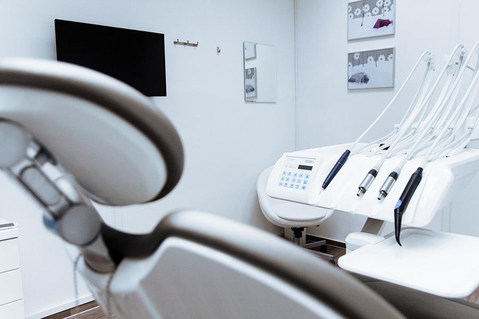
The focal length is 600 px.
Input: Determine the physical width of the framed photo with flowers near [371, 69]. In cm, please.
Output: roughly 30.8 cm
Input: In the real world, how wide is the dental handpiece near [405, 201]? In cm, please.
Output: About 2.9 cm, judging by the image.
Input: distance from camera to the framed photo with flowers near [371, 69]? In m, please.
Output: 3.732 m.
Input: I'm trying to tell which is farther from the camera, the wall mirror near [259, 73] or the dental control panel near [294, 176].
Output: The wall mirror sits farther back.
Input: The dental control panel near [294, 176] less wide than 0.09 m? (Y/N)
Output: N
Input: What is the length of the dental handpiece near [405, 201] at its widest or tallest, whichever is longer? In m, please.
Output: It comes to about 0.219 m.
